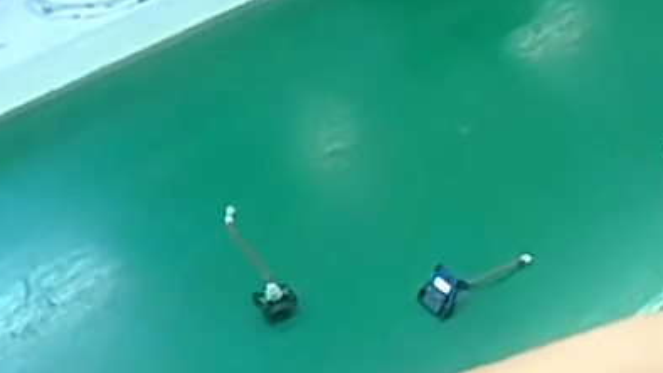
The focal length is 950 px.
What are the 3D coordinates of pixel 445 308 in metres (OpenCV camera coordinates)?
(0.060, 0.064, 0.510)

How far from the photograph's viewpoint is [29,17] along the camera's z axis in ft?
2.556

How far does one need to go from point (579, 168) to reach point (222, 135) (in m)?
0.274

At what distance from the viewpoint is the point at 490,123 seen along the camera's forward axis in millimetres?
746

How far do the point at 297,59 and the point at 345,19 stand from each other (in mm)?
51

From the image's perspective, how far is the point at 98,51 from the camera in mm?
743

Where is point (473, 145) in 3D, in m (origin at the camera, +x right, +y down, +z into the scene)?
(0.112, -0.033, 0.751)

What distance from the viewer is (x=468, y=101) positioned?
75.2 cm

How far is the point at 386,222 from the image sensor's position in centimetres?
75.8

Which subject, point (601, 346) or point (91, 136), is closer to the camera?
point (601, 346)

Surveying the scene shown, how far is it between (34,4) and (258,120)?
0.230 metres

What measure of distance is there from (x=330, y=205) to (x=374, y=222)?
0.122ft

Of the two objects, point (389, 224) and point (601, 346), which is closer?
point (601, 346)

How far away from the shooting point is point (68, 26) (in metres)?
0.766

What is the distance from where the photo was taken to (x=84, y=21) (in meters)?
0.769

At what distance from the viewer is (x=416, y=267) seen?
2.486ft

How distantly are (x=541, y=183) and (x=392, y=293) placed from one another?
14.3 cm

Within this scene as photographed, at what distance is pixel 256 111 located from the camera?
740mm

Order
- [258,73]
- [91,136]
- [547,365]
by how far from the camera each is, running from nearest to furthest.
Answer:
[547,365], [91,136], [258,73]

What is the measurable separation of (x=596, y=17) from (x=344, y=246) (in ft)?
0.870

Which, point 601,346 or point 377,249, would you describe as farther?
point 377,249

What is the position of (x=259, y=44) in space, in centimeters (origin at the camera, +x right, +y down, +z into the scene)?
(-5.6, -11.2, 74.1)

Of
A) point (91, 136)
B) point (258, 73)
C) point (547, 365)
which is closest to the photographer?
point (547, 365)
